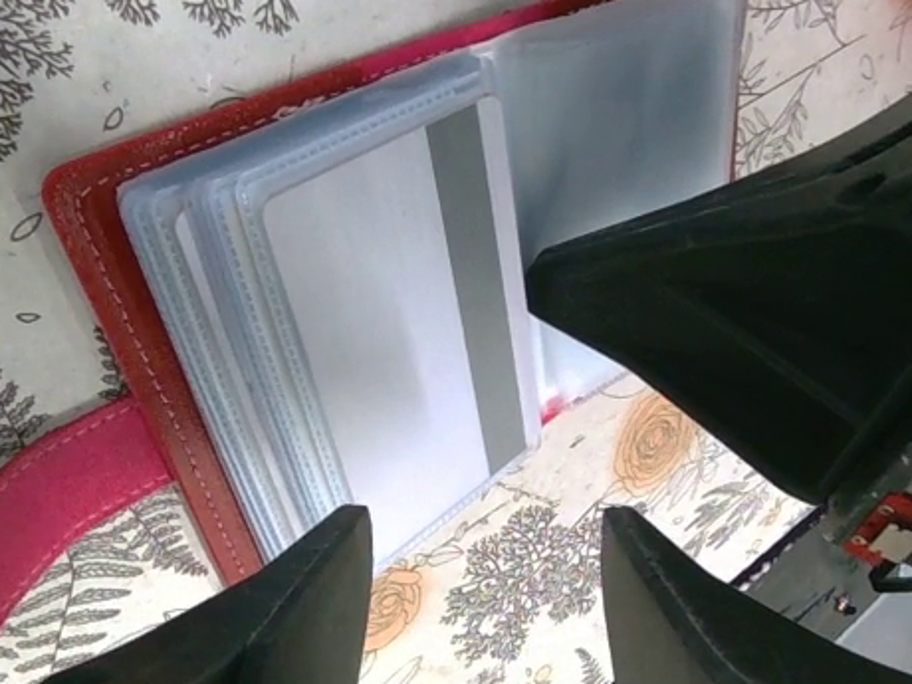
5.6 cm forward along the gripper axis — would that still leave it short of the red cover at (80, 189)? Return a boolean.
false
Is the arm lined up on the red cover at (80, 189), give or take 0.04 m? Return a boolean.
false
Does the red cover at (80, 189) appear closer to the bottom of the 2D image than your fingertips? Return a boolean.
false
